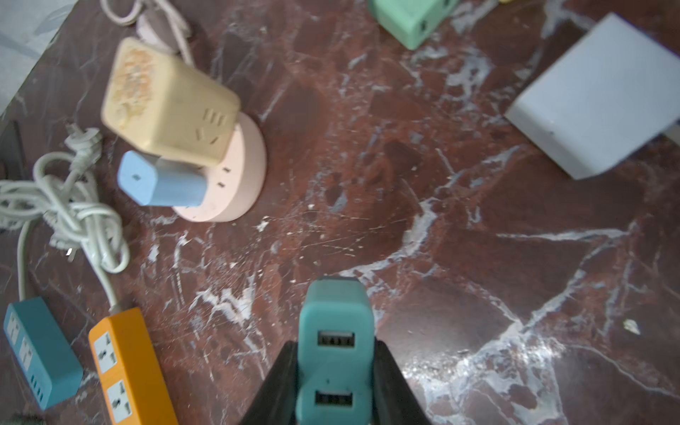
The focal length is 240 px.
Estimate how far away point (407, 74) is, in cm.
17.0
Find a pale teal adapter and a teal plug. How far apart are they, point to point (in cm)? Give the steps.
Pale teal adapter: pixel (336, 338), depth: about 8.0 cm
Teal plug: pixel (409, 18), depth: about 14.5 cm
Offset in the image plane: about 15.7 cm
Depth offset = 14.5 - 8.0 = 6.5 cm
Straight-line distance = sqrt(offset in the image plane^2 + depth offset^2) = sqrt(15.7^2 + 6.5^2) = 17.0 cm
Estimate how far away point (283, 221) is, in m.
0.209
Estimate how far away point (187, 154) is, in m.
0.169
